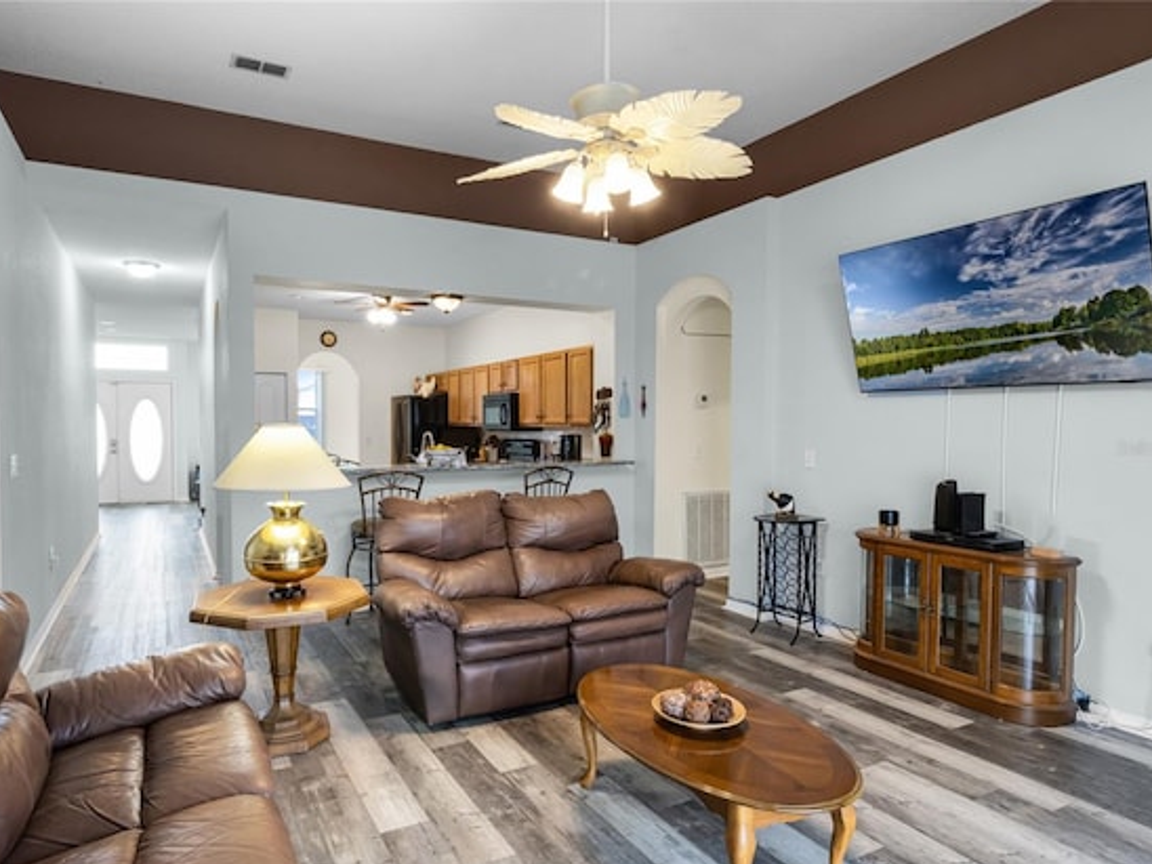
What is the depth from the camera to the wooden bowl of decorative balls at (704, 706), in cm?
222.3
